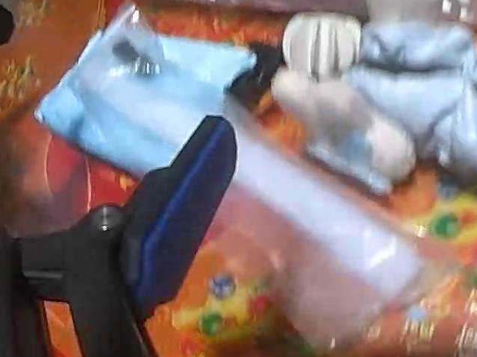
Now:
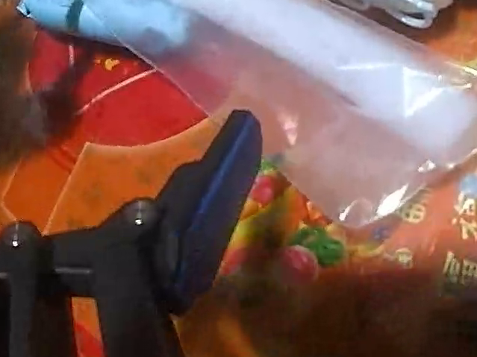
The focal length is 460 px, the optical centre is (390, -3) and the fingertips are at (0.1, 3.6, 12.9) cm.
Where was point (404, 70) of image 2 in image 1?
[365, 232]
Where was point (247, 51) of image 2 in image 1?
[239, 199]
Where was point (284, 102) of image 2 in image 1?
[270, 243]
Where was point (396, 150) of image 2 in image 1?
[358, 289]
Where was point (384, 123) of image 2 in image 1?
[349, 269]
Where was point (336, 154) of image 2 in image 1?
[312, 293]
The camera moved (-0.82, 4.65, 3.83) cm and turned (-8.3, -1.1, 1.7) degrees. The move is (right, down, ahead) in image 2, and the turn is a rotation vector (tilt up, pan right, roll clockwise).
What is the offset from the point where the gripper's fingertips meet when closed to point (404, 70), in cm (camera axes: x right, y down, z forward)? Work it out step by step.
Match in image 1: (365, 232)
Lens distortion: too large to triangulate
Estimated depth ~ 14.0 cm
Right of the camera = (x - centre x) * depth / focal length = (404 - 390) * 14.0 / 460 = 0.4 cm
Down from the camera = (y - centre y) * depth / focal length = (70 - (-3)) * 14.0 / 460 = 2.2 cm
From the fingertips = (right, down, depth) - fingertips = (0.4, 2.2, 14.0) - (0.1, 3.6, 12.9) = (0.3, -1.4, 1.1) cm
Between the fingers? maybe
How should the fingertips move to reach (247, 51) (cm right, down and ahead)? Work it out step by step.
Match in image 1: (239, 199)
Lens distortion: too large to triangulate
Estimated depth ~ 16.3 cm
Right of the camera ~ -5.3 cm
Down from the camera ~ 2.0 cm
From the fingertips = (right, down, depth) - fingertips = (-5.3, 2.0, 16.3) - (0.1, 3.6, 12.9) = (-5.4, -1.6, 3.4) cm
Between the fingers? no
